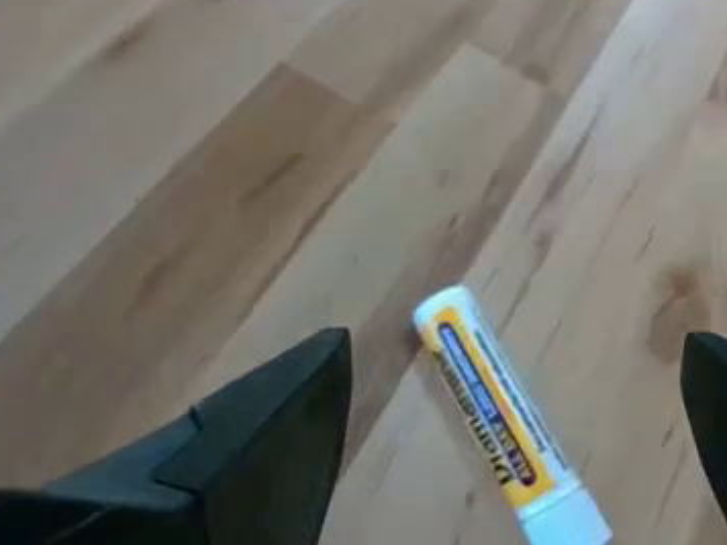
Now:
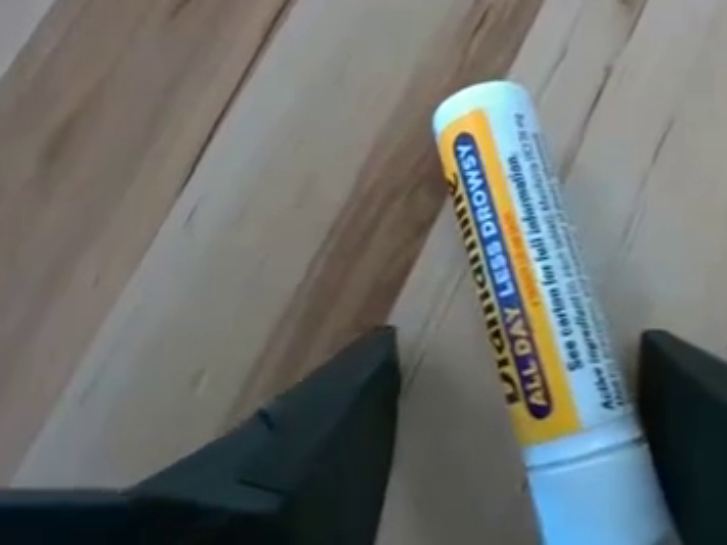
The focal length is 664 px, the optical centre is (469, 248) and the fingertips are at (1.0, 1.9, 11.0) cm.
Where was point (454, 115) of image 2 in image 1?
[436, 309]
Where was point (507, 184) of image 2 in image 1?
[479, 352]
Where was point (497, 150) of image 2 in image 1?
[467, 331]
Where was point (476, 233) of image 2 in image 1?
[464, 381]
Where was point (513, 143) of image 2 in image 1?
[475, 326]
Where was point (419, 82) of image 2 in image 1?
[406, 276]
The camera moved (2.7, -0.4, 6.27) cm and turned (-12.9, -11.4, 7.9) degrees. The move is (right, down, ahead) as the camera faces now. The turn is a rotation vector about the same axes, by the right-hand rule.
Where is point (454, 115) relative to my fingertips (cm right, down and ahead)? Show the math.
Match in image 1: (436, 309)
Lens distortion: small
Corrected for the turn = (436, 309) rotated by (12.9, 11.4, -7.9) degrees = (568, 153)
Disparity in x = 568 − 454 = 114 px
Pixels from centre = 568 − 469 = 99 px
Depth = (focal length × move right − pixels from centre × move ahead) ÷ disparity = (664 × 2.7 − 99 × 6.27) ÷ 114 = (1792.8 − 620.73) ÷ 114 = 1172.07 ÷ 114 = 10.3 cm
Right of the camera = (x − centre x) × depth ÷ focal length = (454 − 469) × 10.3 ÷ 664 = -0.2 cm
Down from the camera = (y − centre y) × depth ÷ focal length = (115 − 248) × 10.3 ÷ 664 = -2.1 cm
From the fingertips = (right, down, depth) − fingertips = (-0.2, -2.1, 10.3) − (1.0, 1.9, 11.0) = (-1.2, -4.0, -0.7) cm
Would closing now pinch that exact spot? no
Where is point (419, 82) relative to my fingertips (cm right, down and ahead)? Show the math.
Match in image 1: (406, 276)
Lens distortion: small
Corrected for the turn = (406, 276) rotated by (12.9, 11.4, -7.9) degrees = (533, 124)
Disparity in x = 533 − 419 = 114 px
Pixels from centre = 533 − 469 = 64 px
Depth = (focal length × move right − pixels from centre × move ahead) ÷ disparity = (664 × 2.7 − 64 × 6.27) ÷ 114 = (1792.8 − 401.28) ÷ 114 = 1391.52 ÷ 114 = 12.2 cm
Right of the camera = (x − centre x) × depth ÷ focal length = (419 − 469) × 12.2 ÷ 664 = -0.9 cm
Down from the camera = (y − centre y) × depth ÷ focal length = (82 − 248) × 12.2 ÷ 664 = -3.0 cm
From the fingertips = (right, down, depth) − fingertips = (-0.9, -3.0, 12.2) − (1.0, 1.9, 11.0) = (-1.9, -4.9, 1.2) cm
Would closing now pinch that exact spot? no
